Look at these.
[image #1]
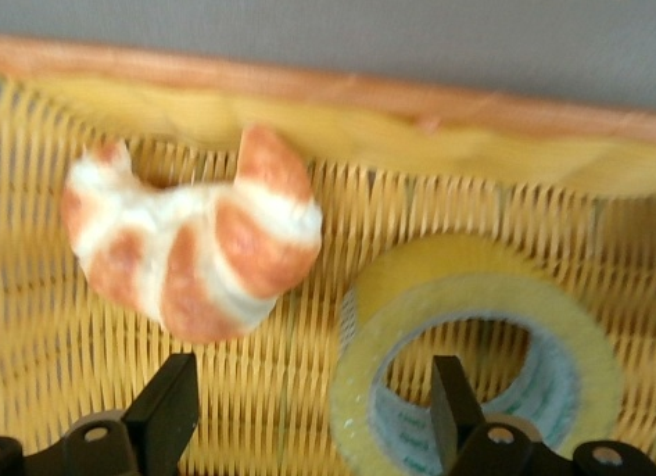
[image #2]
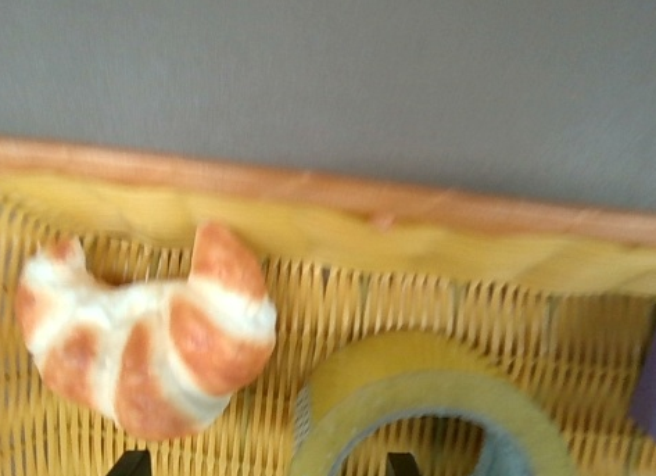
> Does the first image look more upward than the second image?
no
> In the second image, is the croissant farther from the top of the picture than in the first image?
yes
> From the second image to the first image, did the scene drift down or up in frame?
up
